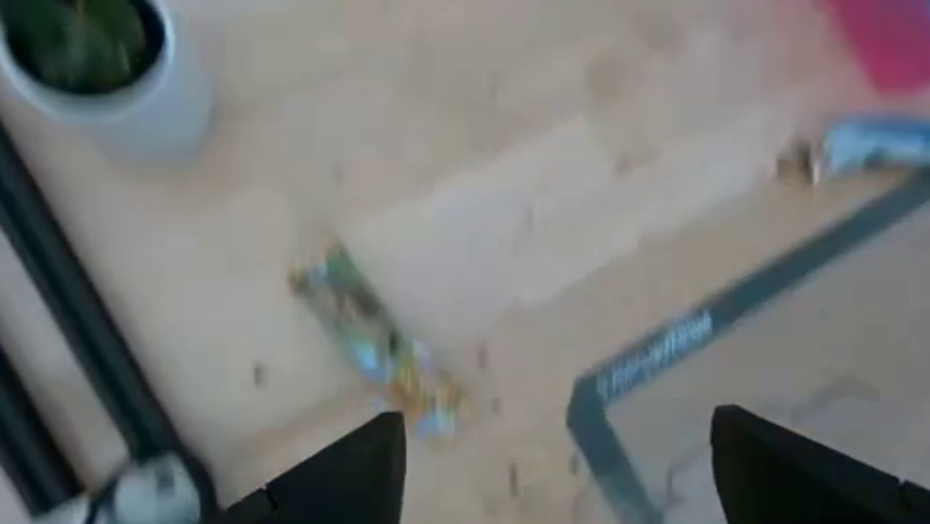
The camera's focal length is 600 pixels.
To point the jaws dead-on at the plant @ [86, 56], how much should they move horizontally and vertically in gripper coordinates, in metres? Move the gripper 0.193 metres left and 0.076 metres up.
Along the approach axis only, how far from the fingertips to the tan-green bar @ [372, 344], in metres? 0.216 metres or so.
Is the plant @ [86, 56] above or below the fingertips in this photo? In the photo, the plant @ [86, 56] is above the fingertips.
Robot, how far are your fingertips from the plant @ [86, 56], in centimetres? approx 28.1 centimetres
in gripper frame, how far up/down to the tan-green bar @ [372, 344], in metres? It's 0.072 metres down in the gripper's frame.
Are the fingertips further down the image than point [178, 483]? No.
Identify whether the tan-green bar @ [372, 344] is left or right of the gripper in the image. Left.
